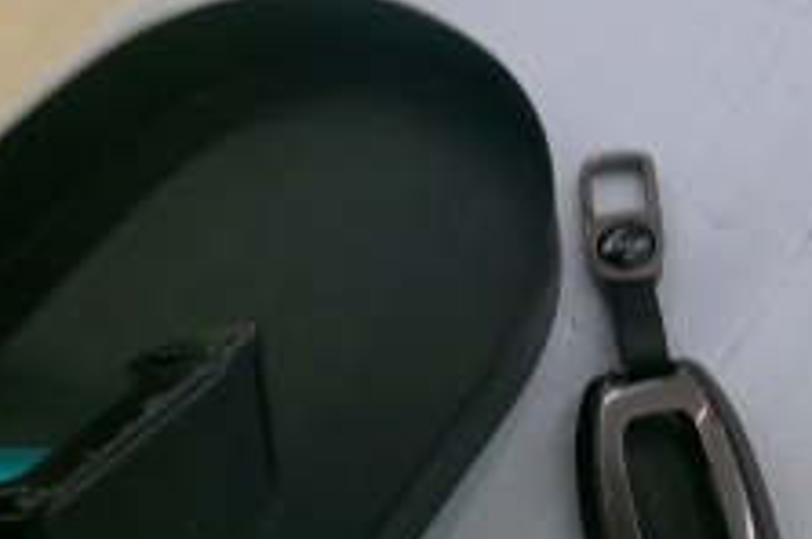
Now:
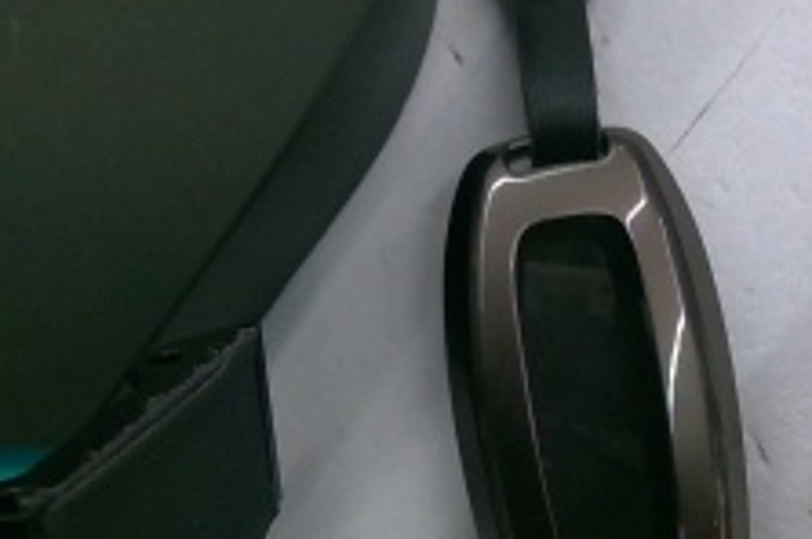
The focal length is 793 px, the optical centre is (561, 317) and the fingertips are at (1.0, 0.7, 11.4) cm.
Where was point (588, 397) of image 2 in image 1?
[677, 534]
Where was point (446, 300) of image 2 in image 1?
[576, 472]
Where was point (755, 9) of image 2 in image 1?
[763, 283]
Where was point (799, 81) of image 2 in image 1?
[797, 326]
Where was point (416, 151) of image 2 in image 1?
[550, 382]
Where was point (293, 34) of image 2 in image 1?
[471, 315]
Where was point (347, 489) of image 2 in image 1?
out of view
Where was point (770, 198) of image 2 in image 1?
[787, 401]
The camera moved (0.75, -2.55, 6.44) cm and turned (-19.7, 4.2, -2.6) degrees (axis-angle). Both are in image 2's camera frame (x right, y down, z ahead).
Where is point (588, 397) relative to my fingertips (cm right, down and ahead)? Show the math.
Match in image 1: (677, 534)
Lens distortion: small
With the camera's turn undone = (677, 534) rotated by (19.7, -4.2, 2.6) degrees = (611, 259)
Parallax in y = 259 - 397 = -138 px
Pixels from centre = 259 - 317 = -58 px
Depth = (focal length * move down - pixels from centre * move ahead) / parallax = (793 * (-2.55) - (-58) * 6.44) / (-138) = (-2022.15 - (-373.52)) / (-138) = -1648.63 / (-138) = 11.9 cm
Right of the camera = (x - centre x) * depth / focal length = (588 - 561) * 11.9 / 793 = 0.4 cm
Down from the camera = (y - centre y) * depth / focal length = (397 - 317) * 11.9 / 793 = 1.2 cm
From the fingertips = (right, down, depth) - fingertips = (0.4, 1.2, 11.9) - (1.0, 0.7, 11.4) = (-0.6, 0.5, 0.5) cm
Between the fingers? yes
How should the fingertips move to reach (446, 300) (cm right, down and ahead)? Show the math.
Match in image 1: (576, 472)
Lens distortion: small
With the camera's turn undone = (576, 472) rotated by (19.7, -4.2, 2.6) degrees = (517, 196)
Parallax in y = 196 - 300 = -104 px
Pixels from centre = 196 - 317 = -121 px
Depth = (focal length * move down - pixels from centre * move ahead) / parallax = (793 * (-2.55) - (-121) * 6.44) / (-104) = (-2022.15 - (-779.24)) / (-104) = -1242.91 / (-104) = 12.0 cm
Right of the camera = (x - centre x) * depth / focal length = (446 - 561) * 12.0 / 793 = -1.7 cm
Down from the camera = (y - centre y) * depth / focal length = (300 - 317) * 12.0 / 793 = -0.3 cm
From the fingertips = (right, down, depth) - fingertips = (-1.7, -0.3, 12.0) - (1.0, 0.7, 11.4) = (-2.7, -1.0, 0.6) cm
Between the fingers? maybe
